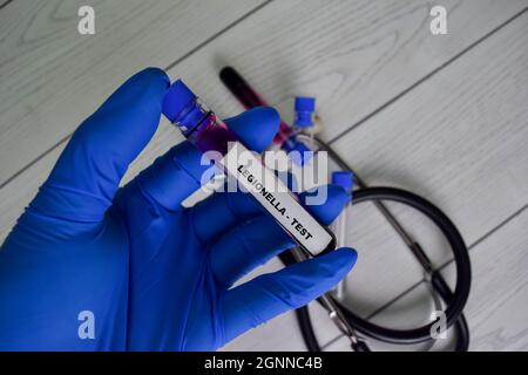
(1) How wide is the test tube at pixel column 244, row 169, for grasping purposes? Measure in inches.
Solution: 0.5 inches
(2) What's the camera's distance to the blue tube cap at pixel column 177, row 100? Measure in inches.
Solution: 12.3 inches
